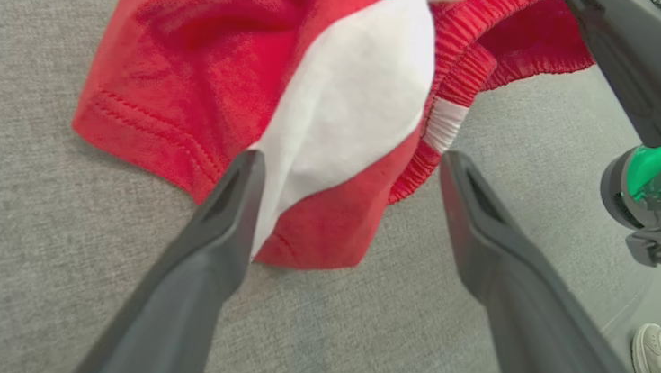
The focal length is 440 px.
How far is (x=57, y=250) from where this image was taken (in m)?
0.12

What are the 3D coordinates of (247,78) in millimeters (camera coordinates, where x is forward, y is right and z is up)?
(126, -24, 31)

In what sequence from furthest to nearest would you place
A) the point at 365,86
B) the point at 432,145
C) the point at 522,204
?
the point at 522,204
the point at 432,145
the point at 365,86

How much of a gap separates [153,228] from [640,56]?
0.555 ft

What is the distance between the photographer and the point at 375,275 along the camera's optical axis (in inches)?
7.23

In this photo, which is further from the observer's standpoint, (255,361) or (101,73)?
(255,361)

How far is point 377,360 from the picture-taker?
176 millimetres

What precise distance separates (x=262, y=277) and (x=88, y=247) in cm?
5.5

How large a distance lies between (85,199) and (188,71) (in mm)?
48

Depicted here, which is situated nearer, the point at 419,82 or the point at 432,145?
the point at 419,82

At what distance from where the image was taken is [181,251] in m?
0.08

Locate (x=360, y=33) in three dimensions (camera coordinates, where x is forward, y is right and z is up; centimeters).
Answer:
(10.7, 0.8, 3.8)

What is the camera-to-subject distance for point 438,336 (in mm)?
198

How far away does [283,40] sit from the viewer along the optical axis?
0.411 feet

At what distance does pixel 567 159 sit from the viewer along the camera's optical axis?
1.031 ft

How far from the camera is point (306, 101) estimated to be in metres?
0.11

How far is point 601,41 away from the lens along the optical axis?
0.508 ft

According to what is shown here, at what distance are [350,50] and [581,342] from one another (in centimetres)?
7.8

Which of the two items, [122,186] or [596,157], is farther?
[596,157]

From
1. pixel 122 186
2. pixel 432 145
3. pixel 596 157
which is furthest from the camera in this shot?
pixel 596 157

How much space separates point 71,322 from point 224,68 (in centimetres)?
8.1

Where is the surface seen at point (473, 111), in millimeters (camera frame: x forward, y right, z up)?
(264, 88, 46)
